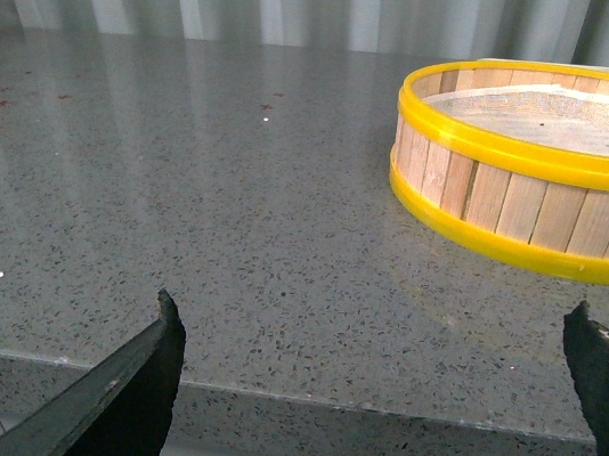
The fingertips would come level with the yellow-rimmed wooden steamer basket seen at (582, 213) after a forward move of 12 cm.
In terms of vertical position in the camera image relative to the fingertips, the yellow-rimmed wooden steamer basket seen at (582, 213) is further up.
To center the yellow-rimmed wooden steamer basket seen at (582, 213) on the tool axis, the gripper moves 11 cm right and 3 cm down.
